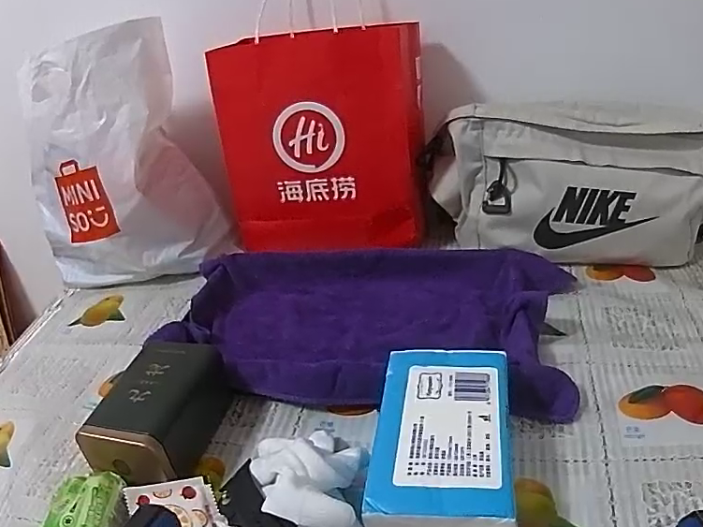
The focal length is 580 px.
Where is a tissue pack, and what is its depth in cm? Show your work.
Location: (439, 492)
Edges: (371, 458), (509, 458)
Size in the image = 509 - 371 = 138 px
Real size ≈ 8.5 cm
Depth = focal length × real size / size in the image = 580 × 8.5 / 138 = 35.7 cm
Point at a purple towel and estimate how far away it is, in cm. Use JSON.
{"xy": [303, 328], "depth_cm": 56.9}
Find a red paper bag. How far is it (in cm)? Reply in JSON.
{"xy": [319, 112], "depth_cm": 59.8}
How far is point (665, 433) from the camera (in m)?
0.430
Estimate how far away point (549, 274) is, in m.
0.595
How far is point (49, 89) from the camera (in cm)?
51.0
